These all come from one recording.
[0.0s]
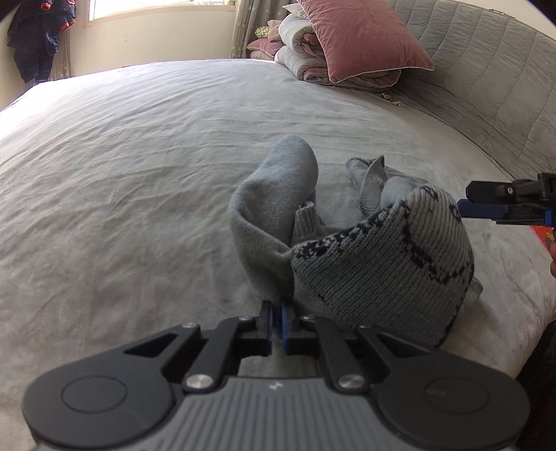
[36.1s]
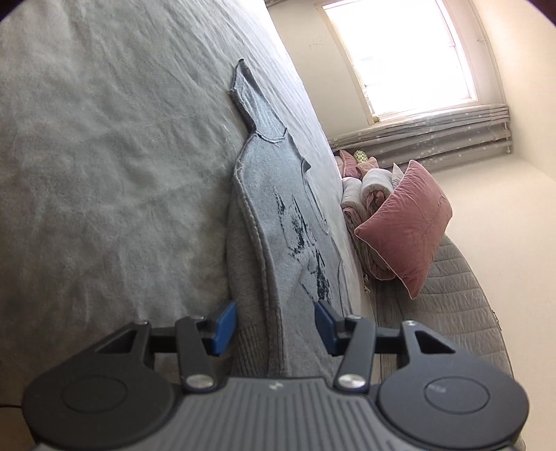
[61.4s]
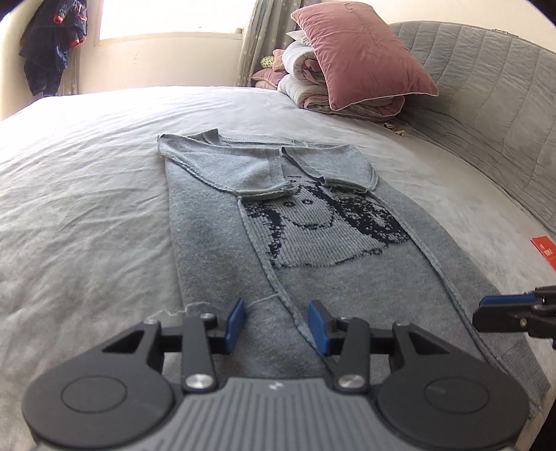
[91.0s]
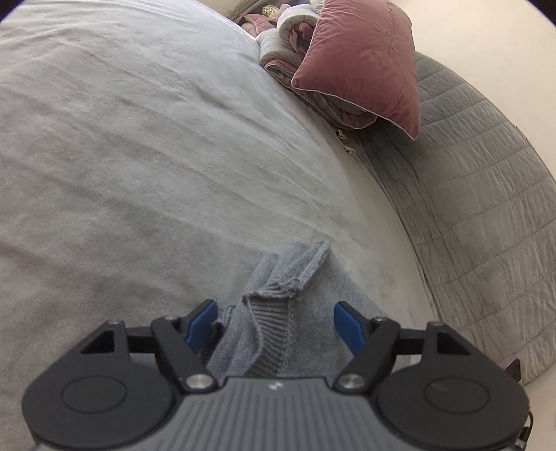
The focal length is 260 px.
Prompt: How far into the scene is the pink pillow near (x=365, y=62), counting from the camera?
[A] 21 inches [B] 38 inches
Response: [A] 21 inches

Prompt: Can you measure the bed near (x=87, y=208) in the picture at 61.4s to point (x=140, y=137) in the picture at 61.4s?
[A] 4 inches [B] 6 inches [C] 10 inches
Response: [C] 10 inches

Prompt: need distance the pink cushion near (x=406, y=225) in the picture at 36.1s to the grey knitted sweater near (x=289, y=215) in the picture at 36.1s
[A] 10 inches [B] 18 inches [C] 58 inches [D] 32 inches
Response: [D] 32 inches

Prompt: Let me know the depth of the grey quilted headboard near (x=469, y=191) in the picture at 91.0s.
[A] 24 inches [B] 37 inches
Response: [A] 24 inches

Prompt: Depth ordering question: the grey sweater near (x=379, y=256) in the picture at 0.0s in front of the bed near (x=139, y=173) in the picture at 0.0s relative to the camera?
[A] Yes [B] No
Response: [A] Yes

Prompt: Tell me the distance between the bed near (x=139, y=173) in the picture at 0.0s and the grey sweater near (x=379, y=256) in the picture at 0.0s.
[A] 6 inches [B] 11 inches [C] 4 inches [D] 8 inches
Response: [B] 11 inches

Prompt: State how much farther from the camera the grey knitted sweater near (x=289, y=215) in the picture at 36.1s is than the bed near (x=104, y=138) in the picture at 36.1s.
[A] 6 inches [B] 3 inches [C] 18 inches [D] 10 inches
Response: [D] 10 inches

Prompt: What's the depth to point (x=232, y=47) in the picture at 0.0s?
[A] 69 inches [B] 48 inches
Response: [A] 69 inches

